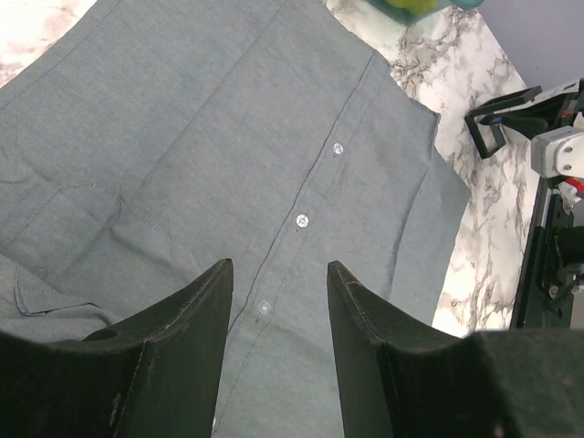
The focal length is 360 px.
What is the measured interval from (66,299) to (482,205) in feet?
1.655

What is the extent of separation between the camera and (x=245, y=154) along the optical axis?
306 millimetres

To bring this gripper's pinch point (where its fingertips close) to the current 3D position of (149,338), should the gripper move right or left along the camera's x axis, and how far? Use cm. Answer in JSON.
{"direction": "left", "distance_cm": 2.3}

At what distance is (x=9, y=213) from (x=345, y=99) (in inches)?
12.19

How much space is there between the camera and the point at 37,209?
0.723 feet

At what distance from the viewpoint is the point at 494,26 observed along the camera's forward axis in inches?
25.50

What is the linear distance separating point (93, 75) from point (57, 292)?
0.497 ft

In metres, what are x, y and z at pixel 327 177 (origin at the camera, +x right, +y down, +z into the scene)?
(0.032, -0.045, 0.351)

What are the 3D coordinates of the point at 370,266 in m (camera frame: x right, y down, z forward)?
(0.077, 0.045, 0.366)

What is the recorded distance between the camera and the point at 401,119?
0.427 meters

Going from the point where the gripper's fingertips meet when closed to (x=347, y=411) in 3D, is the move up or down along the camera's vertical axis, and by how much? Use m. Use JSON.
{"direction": "down", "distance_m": 0.029}

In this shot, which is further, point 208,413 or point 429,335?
point 208,413

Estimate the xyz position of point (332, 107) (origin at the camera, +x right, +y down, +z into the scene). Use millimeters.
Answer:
(39, -120, 369)

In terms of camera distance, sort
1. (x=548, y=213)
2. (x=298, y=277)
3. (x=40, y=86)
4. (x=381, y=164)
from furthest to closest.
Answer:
1. (x=548, y=213)
2. (x=381, y=164)
3. (x=298, y=277)
4. (x=40, y=86)

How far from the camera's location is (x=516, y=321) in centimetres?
50.9

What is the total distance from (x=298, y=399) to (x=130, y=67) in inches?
11.53

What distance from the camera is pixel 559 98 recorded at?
1.439ft

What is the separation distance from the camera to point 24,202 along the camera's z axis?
217mm

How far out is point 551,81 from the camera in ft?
2.226

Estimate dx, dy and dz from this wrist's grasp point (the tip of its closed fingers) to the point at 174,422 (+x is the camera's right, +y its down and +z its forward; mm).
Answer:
(-20, 24, -73)

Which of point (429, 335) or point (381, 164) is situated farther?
point (381, 164)

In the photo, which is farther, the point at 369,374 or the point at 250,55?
the point at 250,55

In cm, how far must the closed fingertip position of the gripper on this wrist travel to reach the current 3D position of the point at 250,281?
14.4

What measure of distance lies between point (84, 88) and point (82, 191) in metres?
0.075

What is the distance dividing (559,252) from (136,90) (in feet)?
2.167

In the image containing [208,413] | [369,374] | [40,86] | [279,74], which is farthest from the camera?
[279,74]

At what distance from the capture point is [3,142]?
0.216 m
